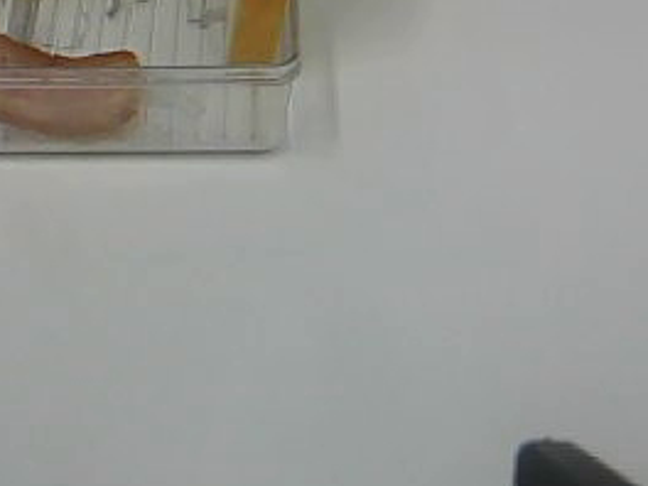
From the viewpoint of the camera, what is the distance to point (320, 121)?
486 mm

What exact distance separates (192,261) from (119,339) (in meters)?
0.042

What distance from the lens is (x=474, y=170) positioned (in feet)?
1.555

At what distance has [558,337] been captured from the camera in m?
0.428

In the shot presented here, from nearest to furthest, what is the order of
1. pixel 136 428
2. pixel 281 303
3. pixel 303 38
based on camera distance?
pixel 136 428 < pixel 281 303 < pixel 303 38

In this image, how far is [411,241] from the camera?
0.450 metres

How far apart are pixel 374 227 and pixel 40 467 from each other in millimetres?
150

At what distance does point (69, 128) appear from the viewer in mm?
459

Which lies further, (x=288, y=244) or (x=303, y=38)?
(x=303, y=38)

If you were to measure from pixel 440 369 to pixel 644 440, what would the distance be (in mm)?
65

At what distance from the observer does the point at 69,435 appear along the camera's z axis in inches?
15.43

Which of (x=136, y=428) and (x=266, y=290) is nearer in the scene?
(x=136, y=428)

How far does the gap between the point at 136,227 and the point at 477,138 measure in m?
0.136

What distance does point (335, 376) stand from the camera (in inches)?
16.22

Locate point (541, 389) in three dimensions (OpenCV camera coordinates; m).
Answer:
(0.069, 0.047, 0.414)

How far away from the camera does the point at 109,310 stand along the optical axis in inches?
16.68

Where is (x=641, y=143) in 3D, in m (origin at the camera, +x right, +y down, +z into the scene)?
(0.118, -0.038, 0.486)

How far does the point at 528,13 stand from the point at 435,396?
0.196m

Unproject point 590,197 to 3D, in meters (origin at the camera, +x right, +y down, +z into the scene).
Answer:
(0.096, -0.017, 0.468)

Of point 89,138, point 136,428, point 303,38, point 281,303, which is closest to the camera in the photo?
point 136,428

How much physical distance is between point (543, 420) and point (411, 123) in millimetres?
135

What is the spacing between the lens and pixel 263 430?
0.398 m

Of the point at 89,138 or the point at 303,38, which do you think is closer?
the point at 89,138
